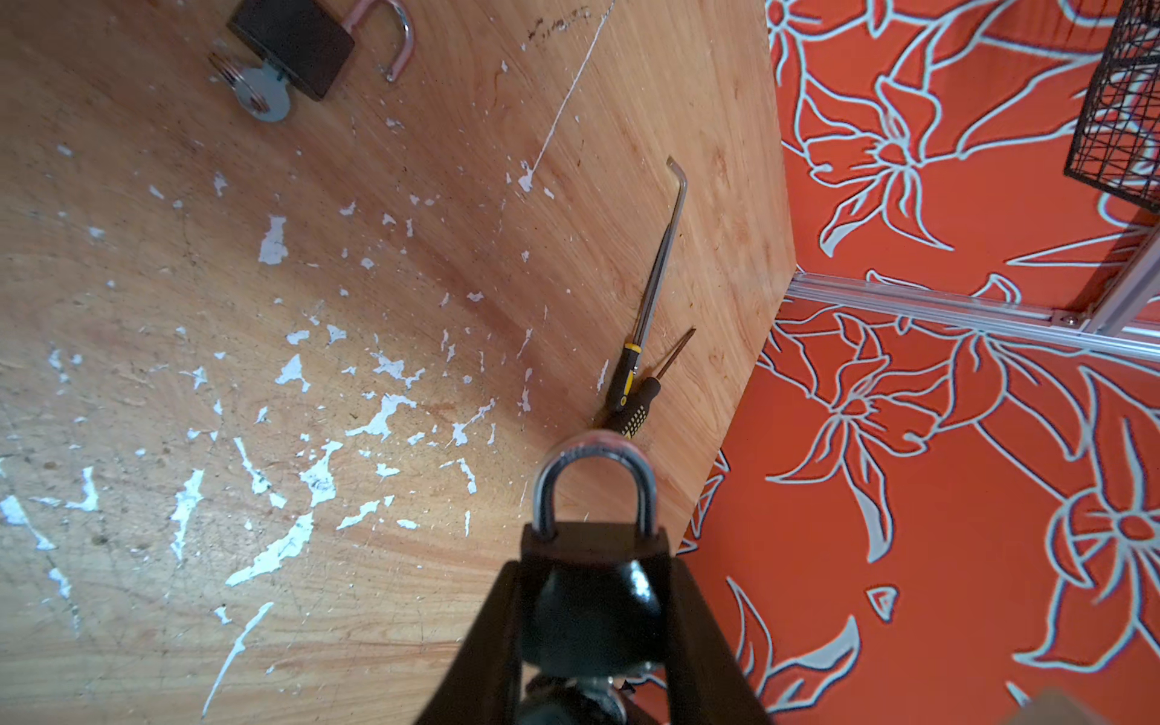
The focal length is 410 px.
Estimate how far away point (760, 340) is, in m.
0.693
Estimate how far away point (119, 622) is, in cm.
16.3
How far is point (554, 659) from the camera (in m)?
0.085
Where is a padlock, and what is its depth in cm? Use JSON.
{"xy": [299, 41], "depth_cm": 15.6}
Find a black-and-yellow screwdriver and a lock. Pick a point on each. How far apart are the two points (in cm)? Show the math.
Black-and-yellow screwdriver: pixel (650, 388), depth ≈ 41.3 cm
Lock: pixel (594, 570), depth ≈ 8.2 cm
Offset across the image ≈ 6.1 cm
Depth offset = 41.3 - 8.2 = 33.1 cm
Total distance = √(offset across the image² + depth offset²) = √(6.1² + 33.1²) = 33.7 cm
